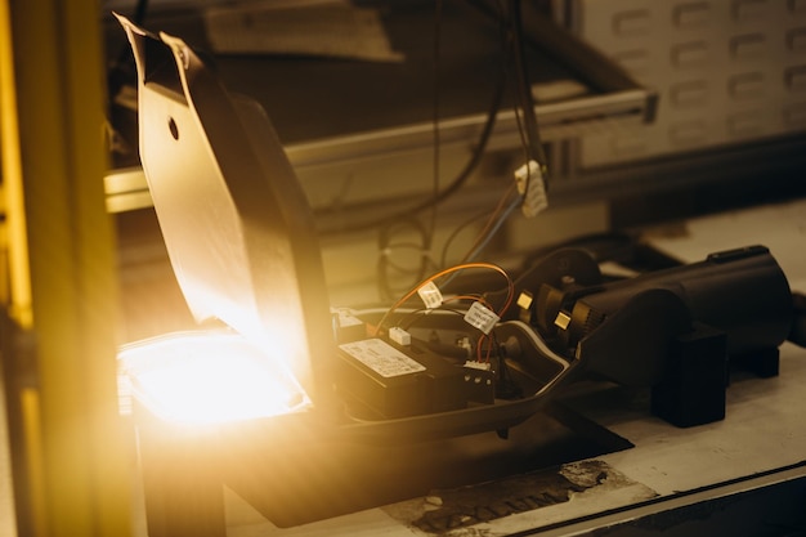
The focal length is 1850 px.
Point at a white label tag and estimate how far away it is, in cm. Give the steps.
Position in the image: (381, 358)
Edges: (339, 345), (424, 370)
Span in pixels = √((424 - 339)² + (370 - 345)²) = 89 px
Actual span ≈ 7.2 cm
Distance from the camera = focal length · actual span / span in pixels = 1850 · 7.2 / 89 = 149.7 cm
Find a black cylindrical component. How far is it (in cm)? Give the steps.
Position in the image: (719, 295)
Edges: (582, 298), (791, 303)
Span in pixels = √((791 - 582)² + (303 - 298)²) = 209 px
Actual span ≈ 18.9 cm
Distance from the camera = focal length · actual span / span in pixels = 1850 · 18.9 / 209 = 167.3 cm
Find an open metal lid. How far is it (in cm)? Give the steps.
Position in the image: (229, 207)
Edges: (121, 17), (314, 390)
Span in pixels = √((314 - 121)² + (390 - 17)²) = 420 px
Actual span ≈ 31.0 cm
Distance from the camera = focal length · actual span / span in pixels = 1850 · 31.0 / 420 = 136.5 cm
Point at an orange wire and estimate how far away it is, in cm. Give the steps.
Position in the image: (446, 273)
Edges: (377, 322), (509, 274)
Span in pixels = √((509 - 377)² + (322 - 274)²) = 140 px
Actual span ≈ 12.3 cm
Distance from the camera = focal length · actual span / span in pixels = 1850 · 12.3 / 140 = 162.5 cm
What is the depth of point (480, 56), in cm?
230.7
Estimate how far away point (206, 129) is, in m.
1.34
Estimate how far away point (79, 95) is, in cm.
119.1
